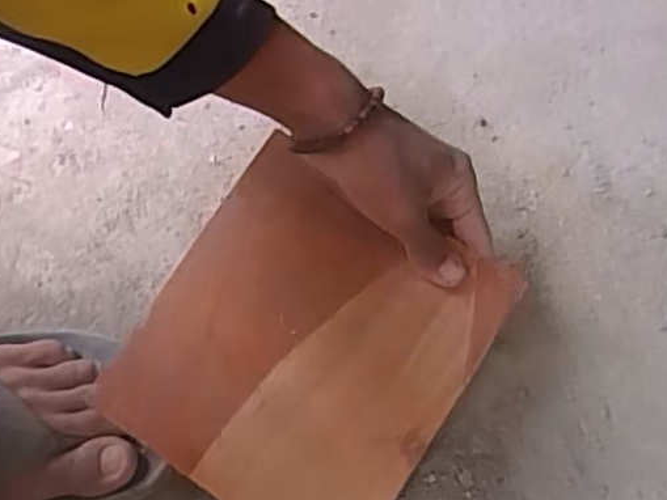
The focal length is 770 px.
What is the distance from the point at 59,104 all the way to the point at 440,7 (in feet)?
1.050

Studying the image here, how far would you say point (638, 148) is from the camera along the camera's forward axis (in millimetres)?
567

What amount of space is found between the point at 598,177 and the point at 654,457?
0.205 metres

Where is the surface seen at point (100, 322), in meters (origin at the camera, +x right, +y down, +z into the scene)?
(-0.158, 0.050, 0.520)

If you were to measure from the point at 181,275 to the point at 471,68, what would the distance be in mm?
302

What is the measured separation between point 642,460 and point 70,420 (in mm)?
344

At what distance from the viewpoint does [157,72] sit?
0.370 metres

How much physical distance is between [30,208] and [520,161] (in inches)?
14.23

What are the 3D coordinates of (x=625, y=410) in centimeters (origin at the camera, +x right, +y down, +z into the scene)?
(18.2, 10.0, 47.2)

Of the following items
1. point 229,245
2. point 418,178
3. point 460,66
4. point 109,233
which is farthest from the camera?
point 460,66

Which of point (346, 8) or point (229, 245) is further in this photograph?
point (346, 8)

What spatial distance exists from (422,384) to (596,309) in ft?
0.482

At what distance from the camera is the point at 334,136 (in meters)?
0.399

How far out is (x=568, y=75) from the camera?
23.87 inches

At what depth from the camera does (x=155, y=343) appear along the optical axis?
449mm

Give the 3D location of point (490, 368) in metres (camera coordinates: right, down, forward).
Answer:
(0.101, 0.076, 0.488)

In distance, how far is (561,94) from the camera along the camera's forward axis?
0.597 metres

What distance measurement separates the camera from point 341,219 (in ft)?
1.490

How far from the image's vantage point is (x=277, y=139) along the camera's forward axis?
18.48 inches

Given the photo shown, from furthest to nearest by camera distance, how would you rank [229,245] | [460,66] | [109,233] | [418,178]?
[460,66]
[109,233]
[229,245]
[418,178]

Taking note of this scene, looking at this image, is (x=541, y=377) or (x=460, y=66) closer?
(x=541, y=377)

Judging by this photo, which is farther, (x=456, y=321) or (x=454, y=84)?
(x=454, y=84)

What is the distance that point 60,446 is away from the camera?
444 mm
